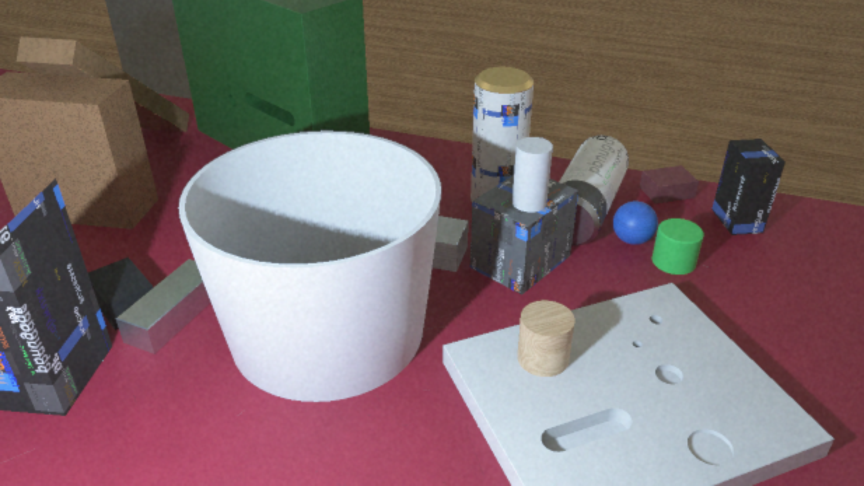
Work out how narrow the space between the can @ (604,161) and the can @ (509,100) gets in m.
0.031 metres.
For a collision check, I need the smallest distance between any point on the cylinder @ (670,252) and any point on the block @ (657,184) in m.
0.078 metres.
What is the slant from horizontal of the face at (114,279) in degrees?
0°.
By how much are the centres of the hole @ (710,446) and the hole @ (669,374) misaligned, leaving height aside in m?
0.065 metres.
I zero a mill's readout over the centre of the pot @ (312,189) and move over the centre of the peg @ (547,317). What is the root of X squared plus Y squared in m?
0.170 metres.
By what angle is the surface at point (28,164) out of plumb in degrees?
0°.
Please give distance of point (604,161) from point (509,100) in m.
0.122 metres.
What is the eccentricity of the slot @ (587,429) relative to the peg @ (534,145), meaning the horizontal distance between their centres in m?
0.194 metres.
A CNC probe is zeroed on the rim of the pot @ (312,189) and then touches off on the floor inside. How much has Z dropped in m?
0.127 metres.
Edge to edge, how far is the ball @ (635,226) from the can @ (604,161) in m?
0.007 metres.
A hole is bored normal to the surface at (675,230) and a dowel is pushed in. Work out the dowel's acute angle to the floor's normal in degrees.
0°.
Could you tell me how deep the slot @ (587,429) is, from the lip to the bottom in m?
0.013 metres.
